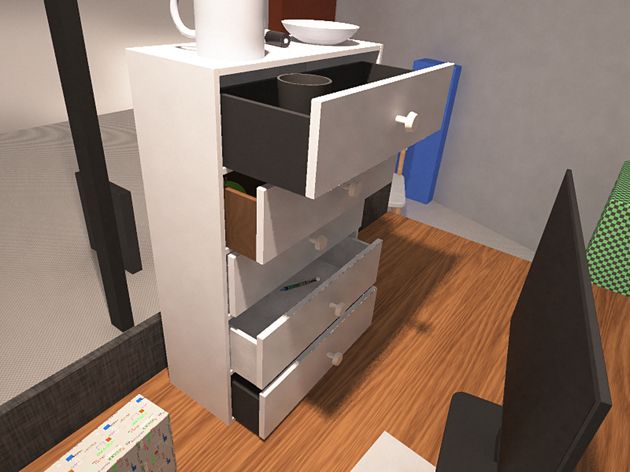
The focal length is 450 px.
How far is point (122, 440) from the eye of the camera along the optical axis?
1.822ft

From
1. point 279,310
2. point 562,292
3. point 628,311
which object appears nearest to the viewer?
point 562,292

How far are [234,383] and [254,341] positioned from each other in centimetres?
13.2

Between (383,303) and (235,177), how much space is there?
23.24 inches

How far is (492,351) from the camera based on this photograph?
3.433ft

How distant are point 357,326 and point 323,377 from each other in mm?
139

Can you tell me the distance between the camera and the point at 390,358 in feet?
3.295

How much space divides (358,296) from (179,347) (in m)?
0.378

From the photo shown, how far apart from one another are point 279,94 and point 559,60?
8.235ft

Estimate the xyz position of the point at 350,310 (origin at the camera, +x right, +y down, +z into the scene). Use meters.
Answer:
(0.074, 0.158, 0.949)

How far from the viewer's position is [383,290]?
1222 millimetres

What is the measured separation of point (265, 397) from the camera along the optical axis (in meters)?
0.744

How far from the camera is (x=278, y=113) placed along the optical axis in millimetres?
500

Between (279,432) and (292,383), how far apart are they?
0.315ft

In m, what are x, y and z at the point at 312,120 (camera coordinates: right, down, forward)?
(-0.003, -0.122, 0.475)

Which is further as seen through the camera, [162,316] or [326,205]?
[162,316]

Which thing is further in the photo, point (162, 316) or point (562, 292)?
point (162, 316)

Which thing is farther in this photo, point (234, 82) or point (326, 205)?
point (234, 82)

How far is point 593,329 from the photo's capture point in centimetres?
43.3

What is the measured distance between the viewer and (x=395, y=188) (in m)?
2.470

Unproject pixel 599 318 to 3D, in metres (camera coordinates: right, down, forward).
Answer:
(0.750, 0.219, 1.179)

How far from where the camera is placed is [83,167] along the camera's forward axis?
1641 mm

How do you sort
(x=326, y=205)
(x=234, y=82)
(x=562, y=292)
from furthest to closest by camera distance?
(x=234, y=82) → (x=326, y=205) → (x=562, y=292)
